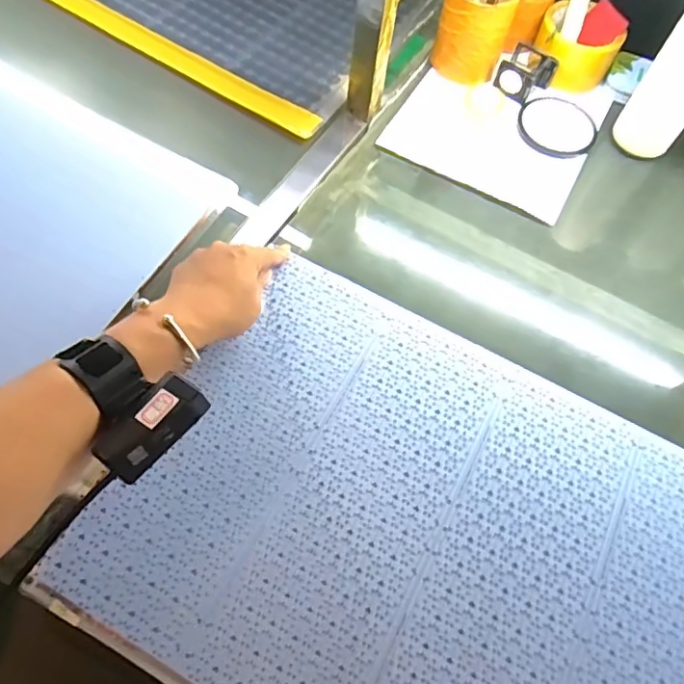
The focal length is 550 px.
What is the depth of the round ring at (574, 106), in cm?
63.6
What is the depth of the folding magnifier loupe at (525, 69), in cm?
65.1
